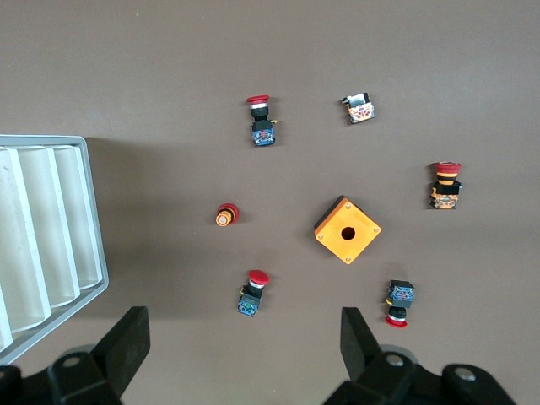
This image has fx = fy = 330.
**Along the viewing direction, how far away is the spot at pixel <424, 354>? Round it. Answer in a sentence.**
From the look of it, the spot at pixel <424, 354> is 24 in from the camera.

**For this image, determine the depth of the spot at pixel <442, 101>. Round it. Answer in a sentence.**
From the look of it, the spot at pixel <442, 101> is 20 in from the camera.

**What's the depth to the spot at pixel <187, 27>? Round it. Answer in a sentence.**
Relative to the camera, the spot at pixel <187, 27> sits at a depth of 21 in.

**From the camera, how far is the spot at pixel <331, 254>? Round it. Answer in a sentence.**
From where the picture was taken, the spot at pixel <331, 254> is about 23 in away.

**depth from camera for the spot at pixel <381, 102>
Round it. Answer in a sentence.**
The spot at pixel <381, 102> has a depth from the camera of 21 in.

